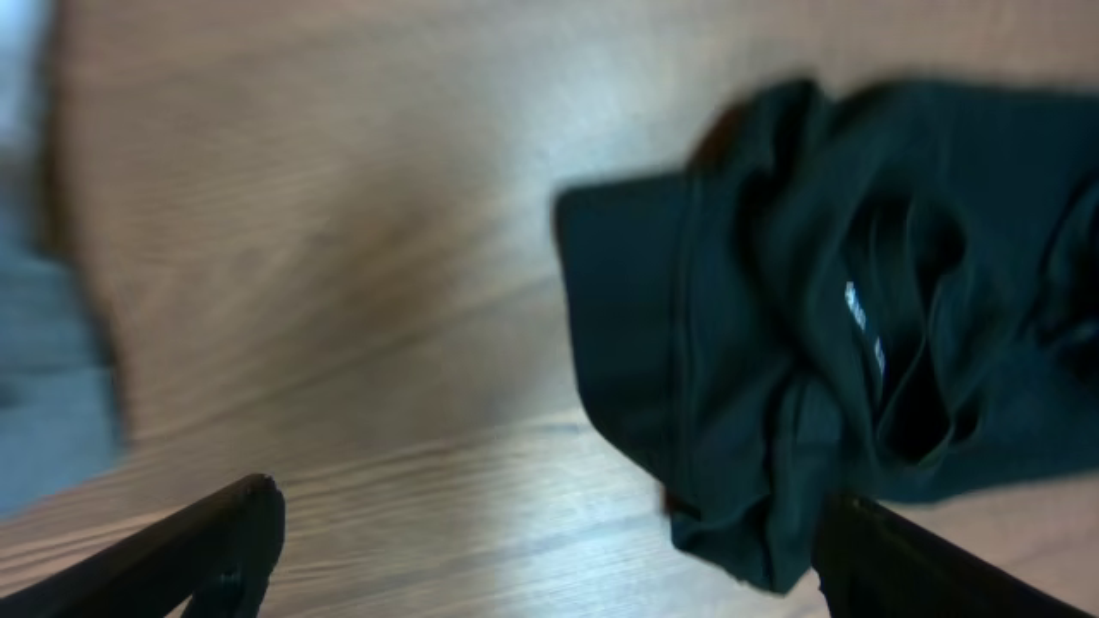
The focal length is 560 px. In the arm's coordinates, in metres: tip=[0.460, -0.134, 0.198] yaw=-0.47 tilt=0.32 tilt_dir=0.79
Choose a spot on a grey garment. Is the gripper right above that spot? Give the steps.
Grey garment: pixel (59, 404)
Going straight down, the gripper lands at: (510, 314)
Gap right in the image: about -0.201 m
Gap up in the image: about -0.033 m
Image right, in the arm's axes = (cos(yaw), sin(yaw)) = (cos(-0.47), sin(-0.47)) = (0.892, -0.453)
Image up, in the arm's axes = (-sin(yaw), cos(yaw)) = (0.453, 0.892)
Move = gap right * image right + gap up * image up = -0.201 * (0.892, -0.453) + (-0.033) * (0.453, 0.892) = (-0.194, 0.062) m
New position = tip + move = (0.460, -0.134) + (-0.194, 0.062) = (0.266, -0.072) m
Length of the move = sqrt((-0.194)^2 + 0.062^2) = 0.204 m
Lined up (within 0.02 m)? 0.204 >= 0.02, so no
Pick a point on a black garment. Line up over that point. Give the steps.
Black garment: pixel (833, 292)
Going straight down, the gripper lands at: (510, 314)
Gap right in the image: about 0.147 m
Gap up in the image: about 0.018 m
Image right, in the arm's axes = (cos(yaw), sin(yaw)) = (cos(-0.47), sin(-0.47)) = (0.892, -0.453)
Image up, in the arm's axes = (-sin(yaw), cos(yaw)) = (0.453, 0.892)
Move = gap right * image right + gap up * image up = 0.147 * (0.892, -0.453) + 0.018 * (0.453, 0.892) = (0.139, -0.051) m
New position = tip + move = (0.460, -0.134) + (0.139, -0.051) = (0.599, -0.185) m
Length of the move = sqrt(0.139^2 + (-0.051)^2) = 0.148 m
Lined up before the move (within 0.02 m)? 0.148 >= 0.02, so no
